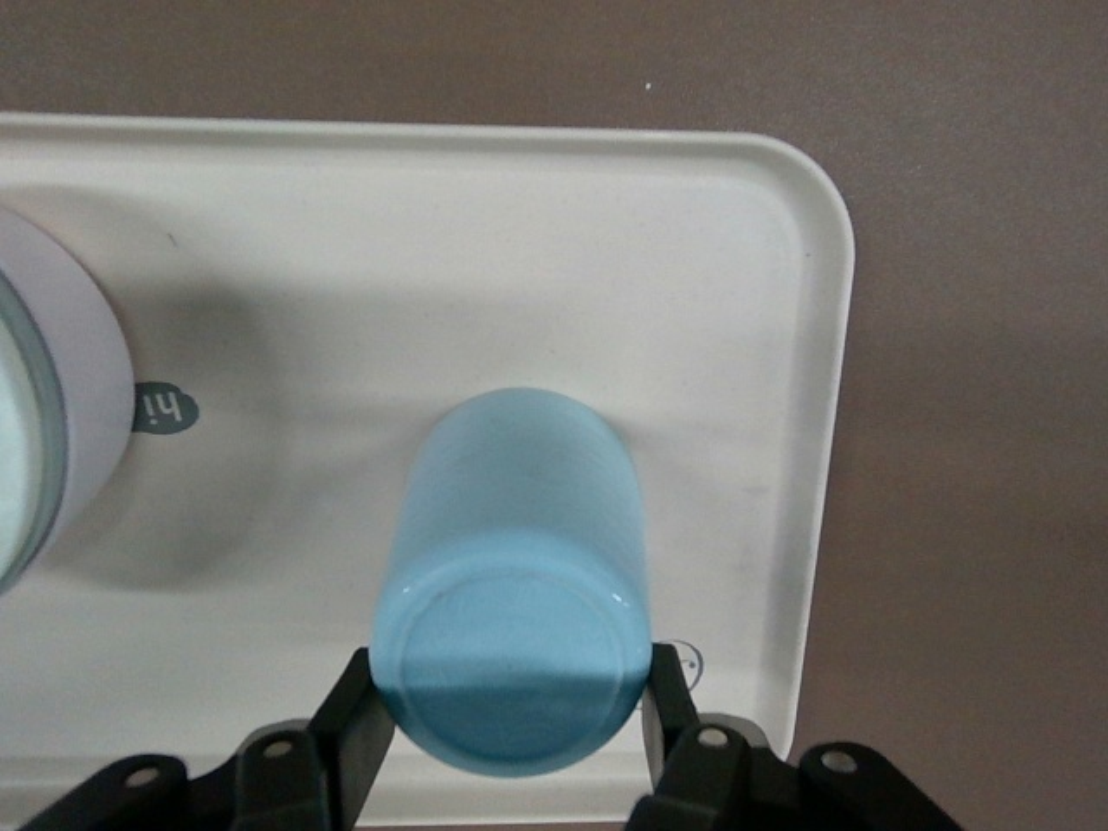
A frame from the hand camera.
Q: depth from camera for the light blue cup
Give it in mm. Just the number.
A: 131
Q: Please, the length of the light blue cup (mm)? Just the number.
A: 98
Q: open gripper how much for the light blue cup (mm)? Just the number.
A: 53
